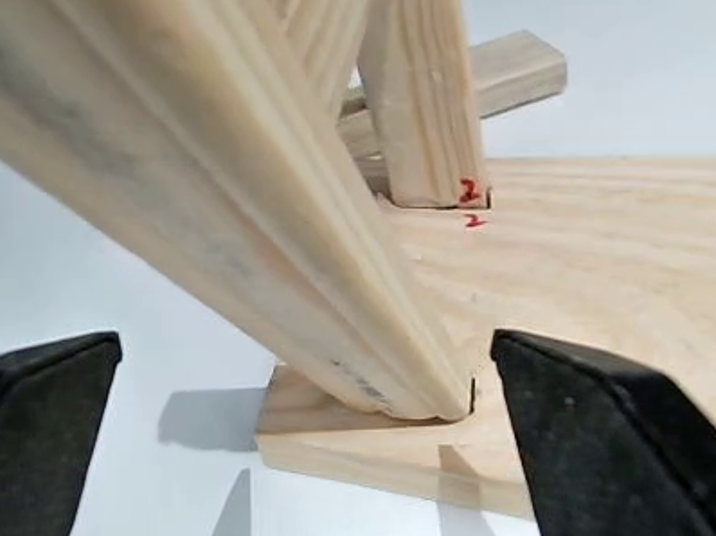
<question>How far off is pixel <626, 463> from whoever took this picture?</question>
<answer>6.4 cm</answer>
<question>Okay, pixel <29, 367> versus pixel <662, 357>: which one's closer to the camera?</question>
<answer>pixel <29, 367></answer>
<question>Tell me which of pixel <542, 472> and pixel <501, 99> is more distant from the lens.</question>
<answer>pixel <501, 99></answer>
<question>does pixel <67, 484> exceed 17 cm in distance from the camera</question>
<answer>nope</answer>
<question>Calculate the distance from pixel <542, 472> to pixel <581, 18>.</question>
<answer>32.2 cm</answer>
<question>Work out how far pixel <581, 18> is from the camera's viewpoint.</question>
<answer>33.9 cm</answer>
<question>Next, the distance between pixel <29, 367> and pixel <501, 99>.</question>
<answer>25.8 cm</answer>
